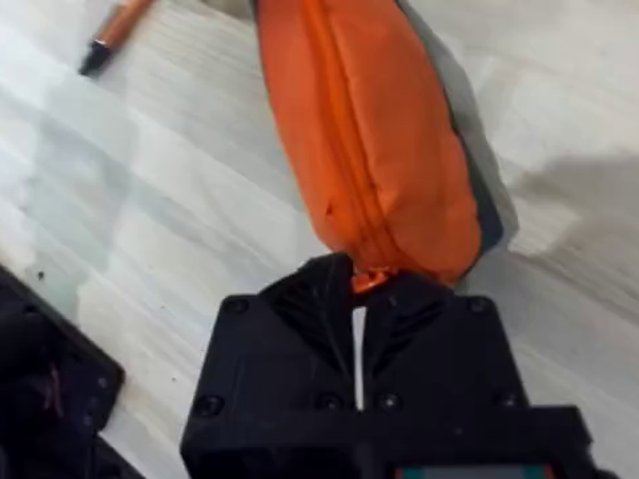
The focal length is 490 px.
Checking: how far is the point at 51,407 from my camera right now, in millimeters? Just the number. 438
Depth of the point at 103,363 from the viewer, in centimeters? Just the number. 41.1
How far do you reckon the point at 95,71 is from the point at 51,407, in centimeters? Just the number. 28.7
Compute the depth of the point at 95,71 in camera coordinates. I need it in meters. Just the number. 0.394
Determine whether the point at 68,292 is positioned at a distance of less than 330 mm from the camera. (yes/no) no
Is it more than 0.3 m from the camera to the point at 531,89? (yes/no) no
